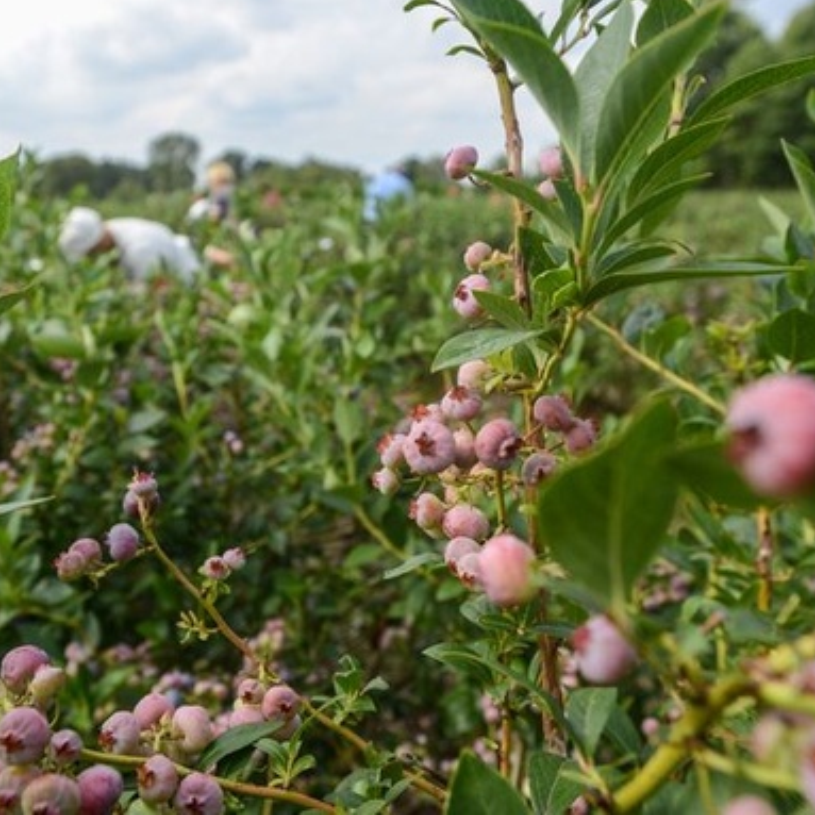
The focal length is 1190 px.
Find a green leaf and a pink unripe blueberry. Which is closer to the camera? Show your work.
Green leaf: at (613, 507), depth ≈ 13.5 cm
Pink unripe blueberry: at (782, 433), depth ≈ 11.5 cm
Compare the depths: 11.5 < 13.5
Answer: pink unripe blueberry
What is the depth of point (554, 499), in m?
0.135
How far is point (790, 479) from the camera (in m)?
0.113
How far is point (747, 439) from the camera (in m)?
0.119
